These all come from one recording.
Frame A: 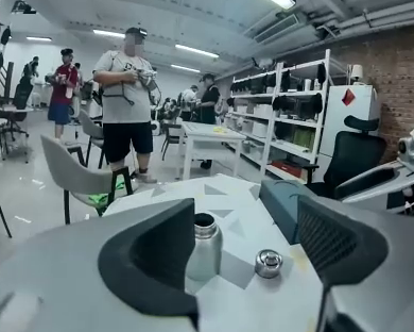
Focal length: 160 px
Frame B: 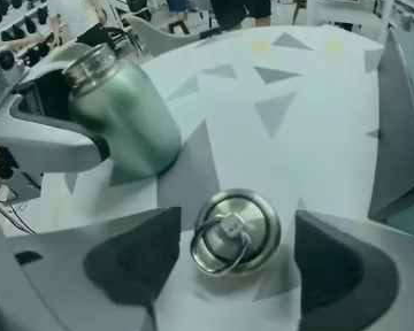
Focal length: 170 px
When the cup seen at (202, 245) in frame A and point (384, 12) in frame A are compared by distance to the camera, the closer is the cup seen at (202, 245) in frame A.
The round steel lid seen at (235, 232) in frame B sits 3.8 inches from the camera.
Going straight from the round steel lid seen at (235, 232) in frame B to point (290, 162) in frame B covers 3.2 inches.
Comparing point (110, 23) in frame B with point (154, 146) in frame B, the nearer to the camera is point (154, 146) in frame B.
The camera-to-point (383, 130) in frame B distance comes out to 4.3 inches.
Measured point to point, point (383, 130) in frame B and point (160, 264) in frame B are 8.0 inches apart.
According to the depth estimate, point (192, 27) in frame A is 114.7 inches from the camera.
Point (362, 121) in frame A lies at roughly 38.2 inches from the camera.
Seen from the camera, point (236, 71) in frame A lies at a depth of 191.6 inches.
